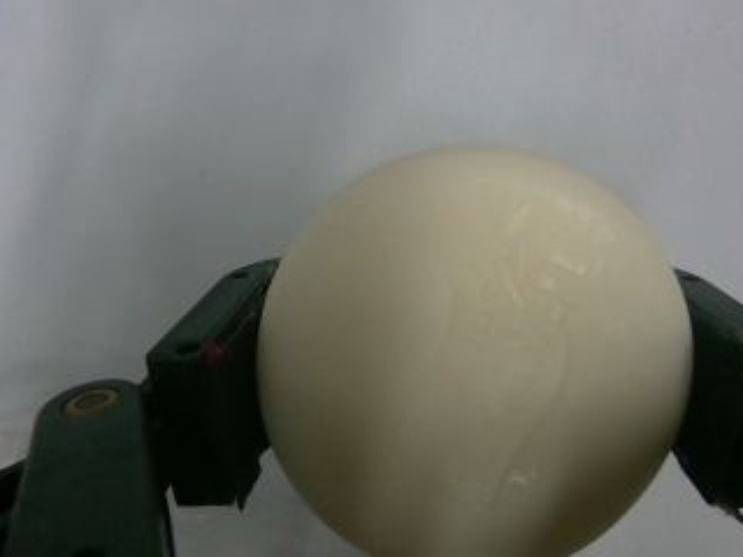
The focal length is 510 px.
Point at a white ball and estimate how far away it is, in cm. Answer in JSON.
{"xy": [474, 360], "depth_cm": 6.8}
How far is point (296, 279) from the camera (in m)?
0.075
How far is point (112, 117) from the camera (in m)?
0.116
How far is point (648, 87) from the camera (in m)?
0.114
